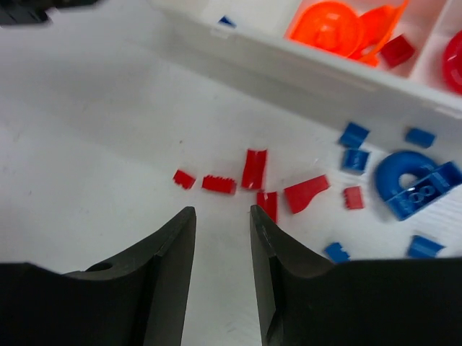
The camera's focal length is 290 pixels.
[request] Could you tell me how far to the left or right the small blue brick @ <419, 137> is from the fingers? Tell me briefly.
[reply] 5.3 inches right, more or less.
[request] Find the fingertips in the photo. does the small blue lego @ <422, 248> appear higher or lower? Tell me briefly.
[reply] The small blue lego @ <422, 248> is lower in the photo.
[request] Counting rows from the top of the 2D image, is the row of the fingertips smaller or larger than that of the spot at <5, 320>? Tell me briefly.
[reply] The row number is smaller for the fingertips.
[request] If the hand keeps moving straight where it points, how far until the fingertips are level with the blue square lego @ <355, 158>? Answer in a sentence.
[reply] I'd say 2.4 inches.
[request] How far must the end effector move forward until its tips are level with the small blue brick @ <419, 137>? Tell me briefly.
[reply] Looks like 2.5 inches.
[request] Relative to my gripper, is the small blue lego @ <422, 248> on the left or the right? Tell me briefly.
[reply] Should be right.
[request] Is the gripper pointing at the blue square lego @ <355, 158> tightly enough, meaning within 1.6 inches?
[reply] No.
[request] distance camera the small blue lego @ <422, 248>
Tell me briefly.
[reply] Estimated at 7.4 inches.
